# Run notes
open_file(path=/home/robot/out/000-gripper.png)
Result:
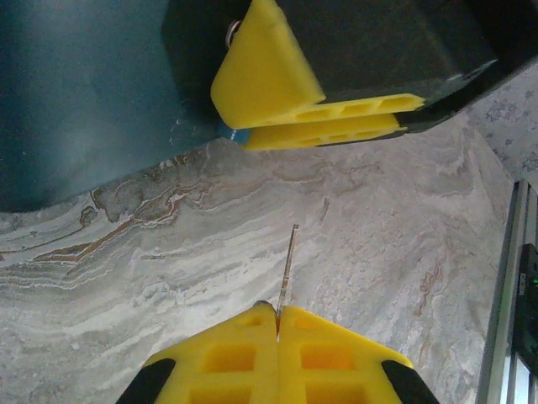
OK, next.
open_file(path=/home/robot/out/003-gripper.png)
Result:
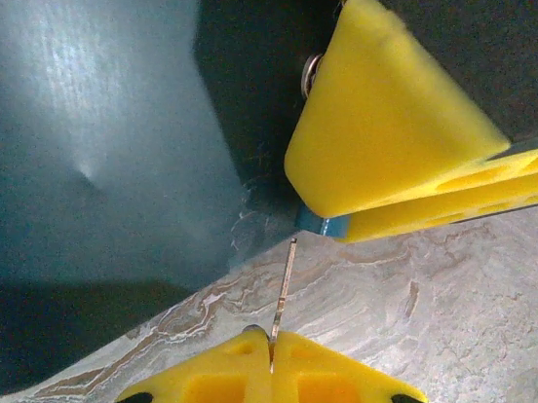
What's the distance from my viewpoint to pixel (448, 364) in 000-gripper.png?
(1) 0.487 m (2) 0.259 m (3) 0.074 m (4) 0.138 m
(2) 0.259 m
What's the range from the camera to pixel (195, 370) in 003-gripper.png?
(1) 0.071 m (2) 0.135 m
(1) 0.071 m
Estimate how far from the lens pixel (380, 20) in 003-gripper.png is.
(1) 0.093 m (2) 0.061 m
(2) 0.061 m
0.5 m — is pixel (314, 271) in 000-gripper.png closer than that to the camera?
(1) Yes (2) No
(1) Yes
